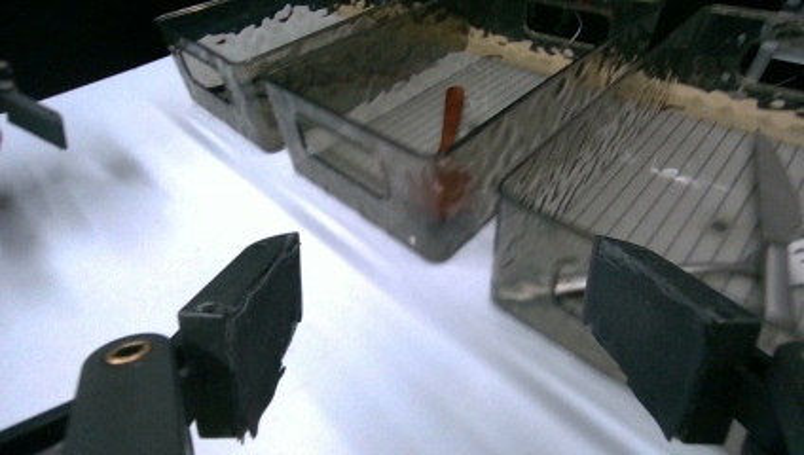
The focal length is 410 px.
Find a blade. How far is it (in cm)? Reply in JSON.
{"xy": [780, 211], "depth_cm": 24.4}
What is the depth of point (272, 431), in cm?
18.2
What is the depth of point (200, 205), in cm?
29.7
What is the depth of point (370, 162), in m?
0.314
